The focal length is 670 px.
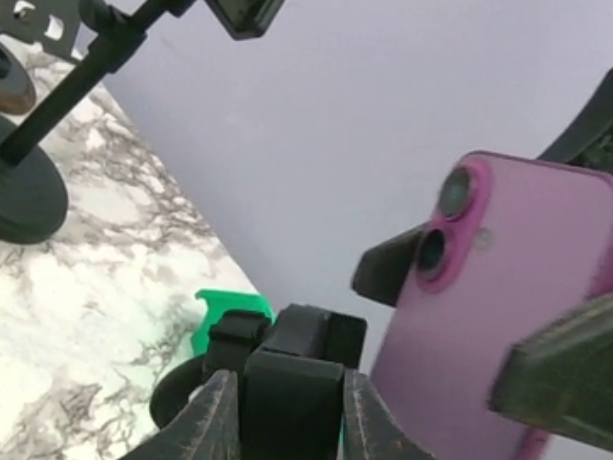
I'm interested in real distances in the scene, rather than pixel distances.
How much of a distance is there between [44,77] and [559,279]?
0.577 metres

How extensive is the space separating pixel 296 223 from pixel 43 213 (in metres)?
0.302

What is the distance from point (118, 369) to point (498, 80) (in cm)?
43.7

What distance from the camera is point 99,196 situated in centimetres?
56.5

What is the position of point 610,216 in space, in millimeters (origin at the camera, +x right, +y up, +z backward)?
(60, 3, -131)

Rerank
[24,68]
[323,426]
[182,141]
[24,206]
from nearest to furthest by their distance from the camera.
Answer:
[323,426] < [24,206] < [24,68] < [182,141]

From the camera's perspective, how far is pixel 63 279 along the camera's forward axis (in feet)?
1.506

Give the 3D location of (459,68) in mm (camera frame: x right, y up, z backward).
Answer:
(146, 153, -653)

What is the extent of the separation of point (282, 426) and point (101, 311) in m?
0.358

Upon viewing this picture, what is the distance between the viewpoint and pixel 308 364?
0.144 meters

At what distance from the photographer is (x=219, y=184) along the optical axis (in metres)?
0.726

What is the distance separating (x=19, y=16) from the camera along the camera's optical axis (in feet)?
1.667

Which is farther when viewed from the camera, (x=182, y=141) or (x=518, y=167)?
(x=182, y=141)

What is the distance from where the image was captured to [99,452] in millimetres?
382

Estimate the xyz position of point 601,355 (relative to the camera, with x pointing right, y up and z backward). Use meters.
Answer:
(0.056, -0.024, -0.123)

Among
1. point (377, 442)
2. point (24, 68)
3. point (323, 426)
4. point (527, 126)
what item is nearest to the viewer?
point (377, 442)

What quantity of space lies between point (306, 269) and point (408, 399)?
540 mm

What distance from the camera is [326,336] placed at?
6.93 inches

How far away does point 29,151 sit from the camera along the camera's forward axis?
0.490 metres

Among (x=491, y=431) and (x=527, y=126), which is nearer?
(x=491, y=431)

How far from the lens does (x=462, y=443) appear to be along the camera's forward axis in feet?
0.495

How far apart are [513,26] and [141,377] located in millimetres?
459

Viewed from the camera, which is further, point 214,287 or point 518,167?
point 214,287
